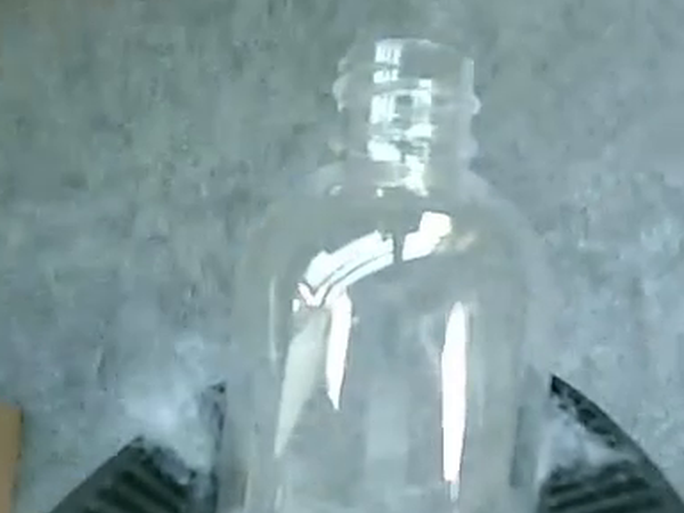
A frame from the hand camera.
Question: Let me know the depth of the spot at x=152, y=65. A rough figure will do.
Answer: 25 cm

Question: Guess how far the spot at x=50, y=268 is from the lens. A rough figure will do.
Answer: 24 cm

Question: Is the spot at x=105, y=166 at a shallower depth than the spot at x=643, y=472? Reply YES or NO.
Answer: NO

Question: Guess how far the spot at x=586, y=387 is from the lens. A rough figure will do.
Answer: 23 cm

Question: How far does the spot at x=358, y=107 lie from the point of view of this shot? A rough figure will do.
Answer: 24 cm

